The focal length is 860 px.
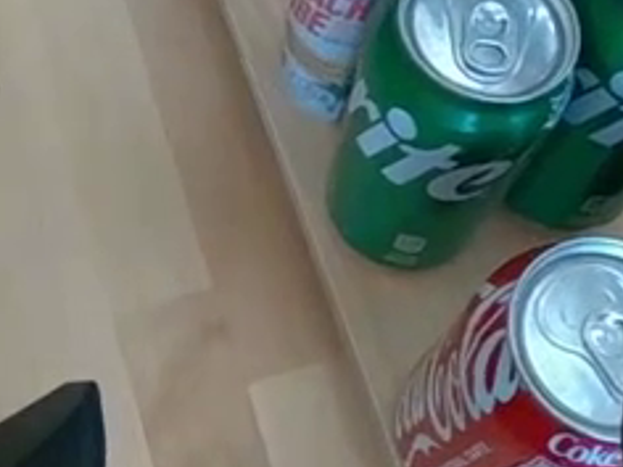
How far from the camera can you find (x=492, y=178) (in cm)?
28.0

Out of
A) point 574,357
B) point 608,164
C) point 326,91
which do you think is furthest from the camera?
point 326,91

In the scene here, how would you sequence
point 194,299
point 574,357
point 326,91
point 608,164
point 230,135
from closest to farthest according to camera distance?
1. point 574,357
2. point 608,164
3. point 326,91
4. point 194,299
5. point 230,135

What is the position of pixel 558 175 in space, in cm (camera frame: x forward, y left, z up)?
(32.5, -9.2, 2.1)

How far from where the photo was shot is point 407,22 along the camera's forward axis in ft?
0.844

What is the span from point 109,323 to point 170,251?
44 mm

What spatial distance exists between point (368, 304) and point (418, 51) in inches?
4.95

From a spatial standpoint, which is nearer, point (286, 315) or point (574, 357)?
point (574, 357)

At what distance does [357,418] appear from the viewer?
0.375m

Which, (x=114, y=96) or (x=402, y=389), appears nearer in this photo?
(x=402, y=389)

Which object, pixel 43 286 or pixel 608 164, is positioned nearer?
pixel 608 164

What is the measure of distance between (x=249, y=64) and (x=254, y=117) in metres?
0.044

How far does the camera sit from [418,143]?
26.6 centimetres

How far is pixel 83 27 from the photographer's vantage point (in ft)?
1.457

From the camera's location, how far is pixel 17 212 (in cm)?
39.7

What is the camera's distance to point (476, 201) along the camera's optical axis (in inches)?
11.68

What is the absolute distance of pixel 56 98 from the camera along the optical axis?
42.5 cm

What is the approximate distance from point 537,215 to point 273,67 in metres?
0.135

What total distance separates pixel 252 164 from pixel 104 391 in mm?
131

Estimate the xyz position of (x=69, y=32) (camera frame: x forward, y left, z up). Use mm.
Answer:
(442, 125, 103)

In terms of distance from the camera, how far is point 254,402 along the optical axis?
37.3 centimetres

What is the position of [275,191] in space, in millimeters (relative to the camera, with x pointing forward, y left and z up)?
(417, 18, 20)

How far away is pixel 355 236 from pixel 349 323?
0.036 m
